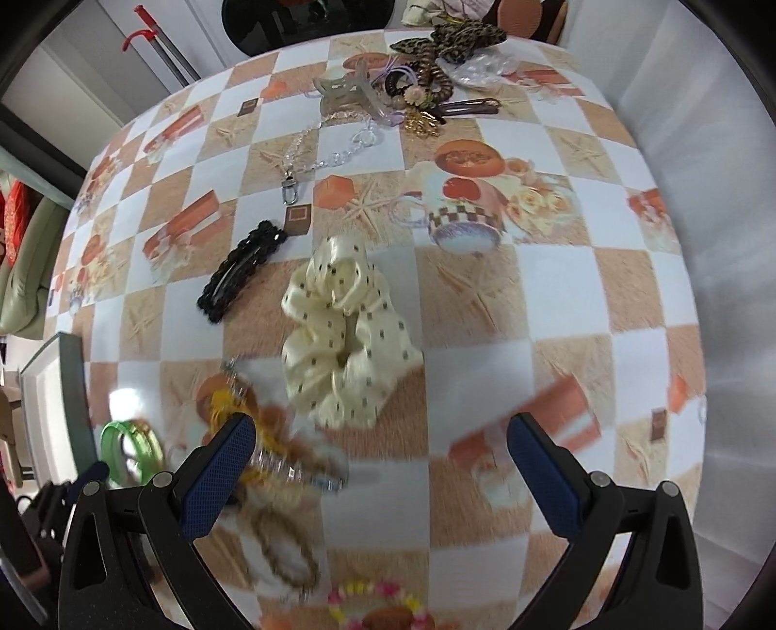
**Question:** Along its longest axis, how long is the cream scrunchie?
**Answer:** 93 mm.

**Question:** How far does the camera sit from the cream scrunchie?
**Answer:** 151 mm.

